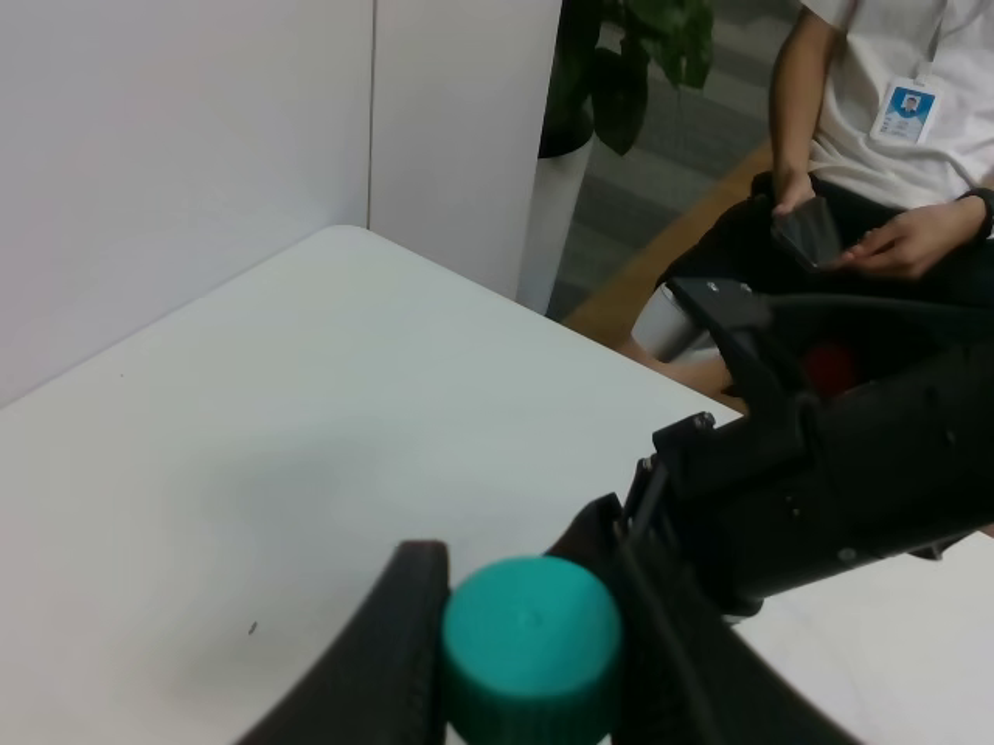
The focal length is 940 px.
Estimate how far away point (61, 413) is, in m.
0.57
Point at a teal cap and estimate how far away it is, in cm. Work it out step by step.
Position in the image: (533, 624)
Edge pixels: (443, 651), (620, 651)
Span in pixels = 620 - 443 = 177 px
Physical span ~ 1.8 cm
Distance = focal length * physical span / span in pixels = 940 * 1.8 / 177 = 9.6 cm
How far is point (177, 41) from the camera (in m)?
0.54
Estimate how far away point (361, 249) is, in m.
0.75
